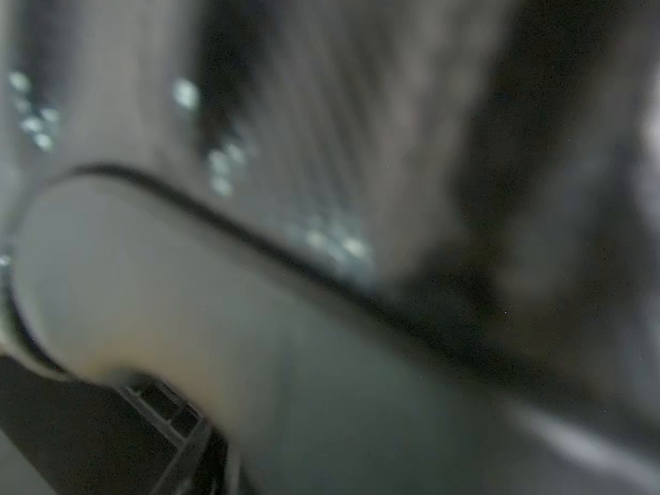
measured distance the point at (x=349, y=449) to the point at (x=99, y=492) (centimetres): 18.8
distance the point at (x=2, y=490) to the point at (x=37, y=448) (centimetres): 2.5
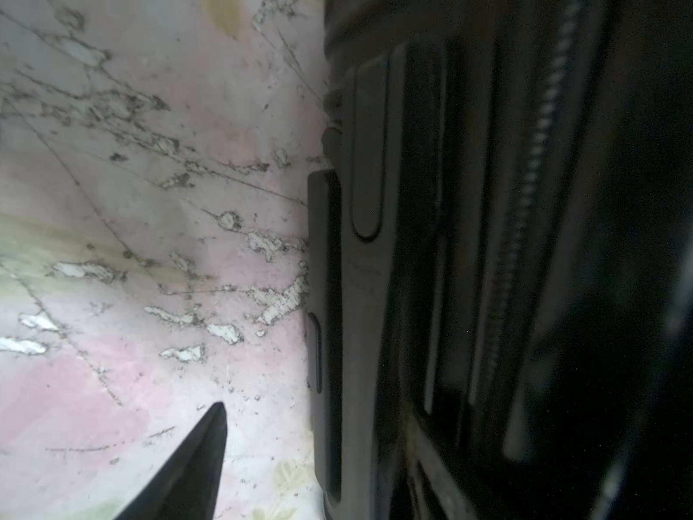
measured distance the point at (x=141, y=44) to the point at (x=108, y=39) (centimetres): 1.0
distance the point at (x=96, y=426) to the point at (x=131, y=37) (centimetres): 14.1
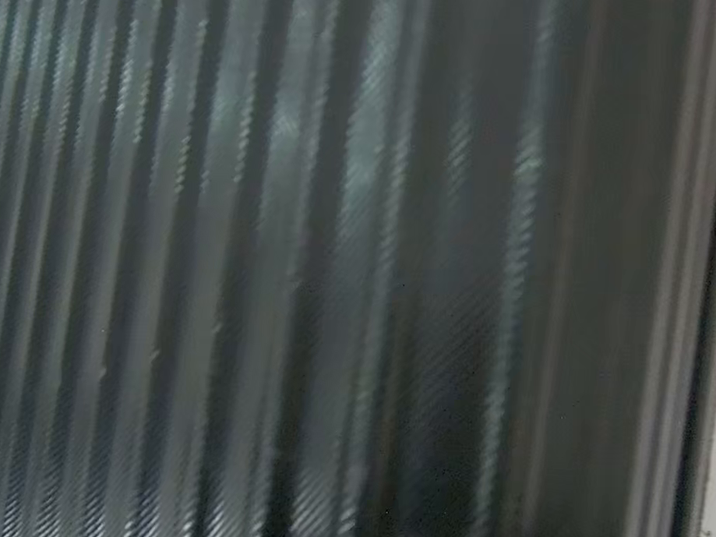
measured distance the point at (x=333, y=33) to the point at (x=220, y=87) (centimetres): 2.9
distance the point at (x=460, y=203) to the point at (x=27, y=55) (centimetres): 15.5
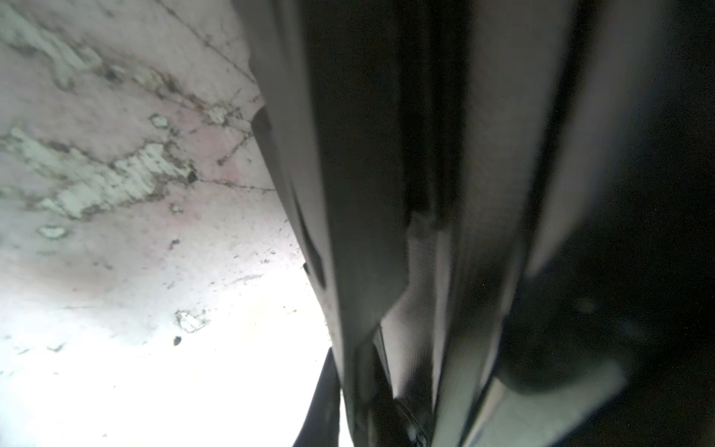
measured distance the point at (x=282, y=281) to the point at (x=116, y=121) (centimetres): 9.0
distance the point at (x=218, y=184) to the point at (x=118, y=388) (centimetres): 8.2
